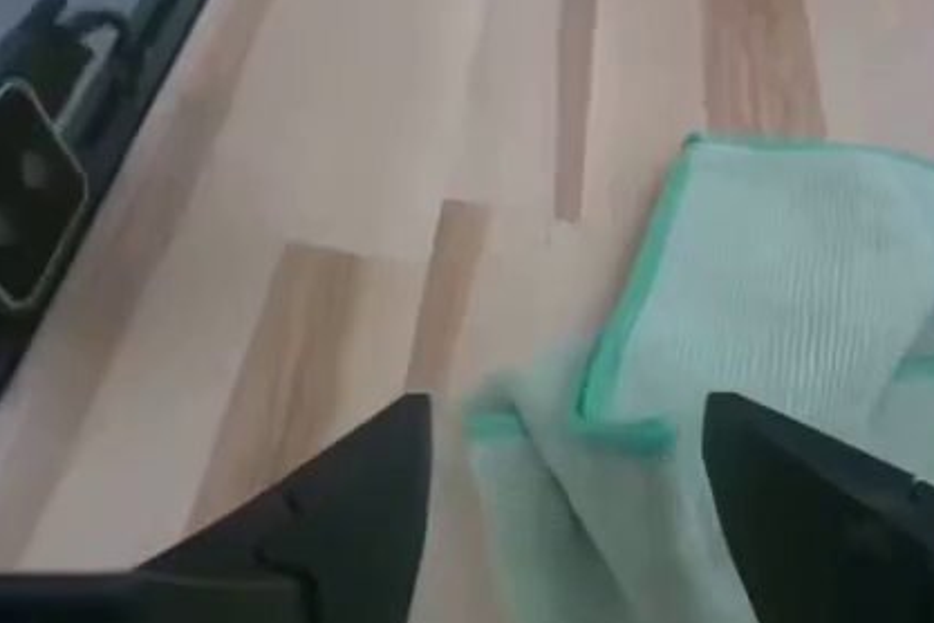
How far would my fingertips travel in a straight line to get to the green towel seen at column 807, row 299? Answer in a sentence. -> The straight-line distance between the gripper tips and the green towel seen at column 807, row 299 is 11.2 centimeters.
